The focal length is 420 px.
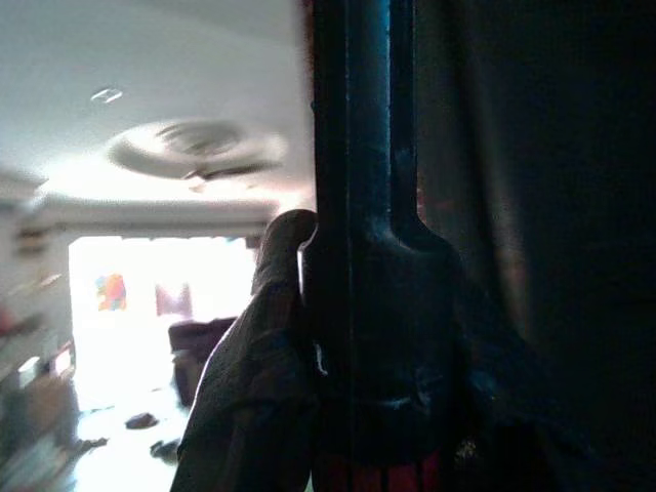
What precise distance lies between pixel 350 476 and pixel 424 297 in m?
0.029

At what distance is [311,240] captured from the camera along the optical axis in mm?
63

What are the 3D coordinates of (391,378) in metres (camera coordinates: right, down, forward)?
(0.008, 0.018, 0.057)

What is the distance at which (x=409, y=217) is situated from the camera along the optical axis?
0.061 metres

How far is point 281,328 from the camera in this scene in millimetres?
62

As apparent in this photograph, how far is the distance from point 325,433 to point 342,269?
2.5cm

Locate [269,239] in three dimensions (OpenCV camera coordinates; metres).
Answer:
(-0.013, -0.001, 0.088)

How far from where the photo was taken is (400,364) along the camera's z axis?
0.185ft

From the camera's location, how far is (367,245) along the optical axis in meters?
0.057

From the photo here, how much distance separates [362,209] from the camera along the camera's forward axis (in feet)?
0.188

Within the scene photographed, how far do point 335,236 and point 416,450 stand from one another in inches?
1.25

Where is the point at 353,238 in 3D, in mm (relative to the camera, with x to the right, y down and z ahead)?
(3, 0, 57)

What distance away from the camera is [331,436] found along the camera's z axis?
61 millimetres

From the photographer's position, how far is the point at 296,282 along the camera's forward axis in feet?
0.230

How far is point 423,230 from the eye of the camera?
6.1cm

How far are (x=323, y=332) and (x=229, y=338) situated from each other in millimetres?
14
